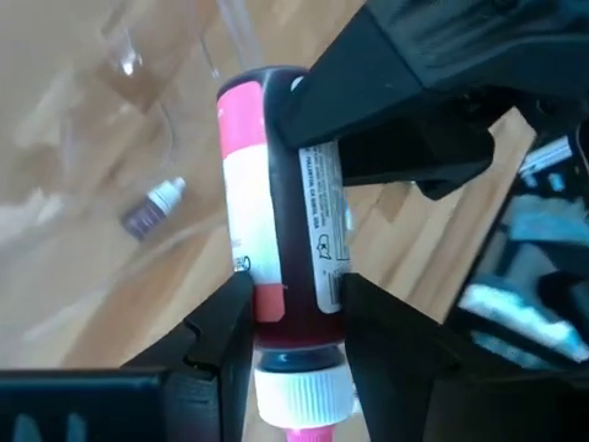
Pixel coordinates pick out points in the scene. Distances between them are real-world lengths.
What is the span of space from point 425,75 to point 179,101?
0.651 feet

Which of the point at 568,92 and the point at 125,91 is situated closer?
the point at 568,92

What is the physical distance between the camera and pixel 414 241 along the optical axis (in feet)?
1.49

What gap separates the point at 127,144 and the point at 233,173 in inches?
6.51

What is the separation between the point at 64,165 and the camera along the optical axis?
22.1 centimetres

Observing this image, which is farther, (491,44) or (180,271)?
(180,271)

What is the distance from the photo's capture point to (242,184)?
104mm

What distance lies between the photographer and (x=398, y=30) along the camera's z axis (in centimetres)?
9.8

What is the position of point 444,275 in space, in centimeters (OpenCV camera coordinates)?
(18.8, 6.9, 51.2)

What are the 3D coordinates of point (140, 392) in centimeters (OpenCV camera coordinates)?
(-1.3, 1.5, 3.3)

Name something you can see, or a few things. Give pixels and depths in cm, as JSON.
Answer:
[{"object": "white cap", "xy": [304, 397], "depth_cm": 9.8}, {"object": "purple-capped bottle", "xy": [150, 209], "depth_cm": 24.8}]

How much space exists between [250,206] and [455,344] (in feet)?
0.19

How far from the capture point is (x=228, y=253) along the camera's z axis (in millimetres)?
303

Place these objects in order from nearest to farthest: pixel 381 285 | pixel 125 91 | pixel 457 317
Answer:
pixel 125 91 → pixel 381 285 → pixel 457 317

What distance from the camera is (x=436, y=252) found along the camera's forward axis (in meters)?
0.49

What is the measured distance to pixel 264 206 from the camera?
0.333 ft

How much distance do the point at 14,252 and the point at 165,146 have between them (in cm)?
10.8

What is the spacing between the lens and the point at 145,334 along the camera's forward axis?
273 mm
